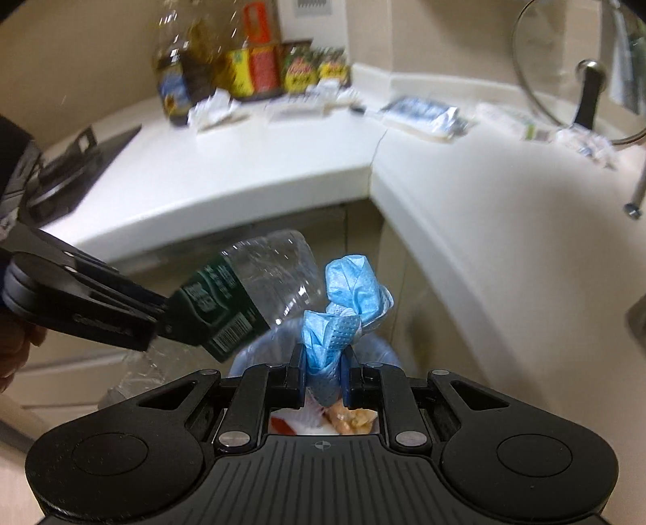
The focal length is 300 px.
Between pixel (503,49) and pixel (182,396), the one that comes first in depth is pixel (182,396).
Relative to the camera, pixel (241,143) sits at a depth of 0.367 metres.
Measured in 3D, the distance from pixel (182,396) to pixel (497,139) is 0.445 metres.
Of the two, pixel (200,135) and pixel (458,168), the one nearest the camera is pixel (458,168).
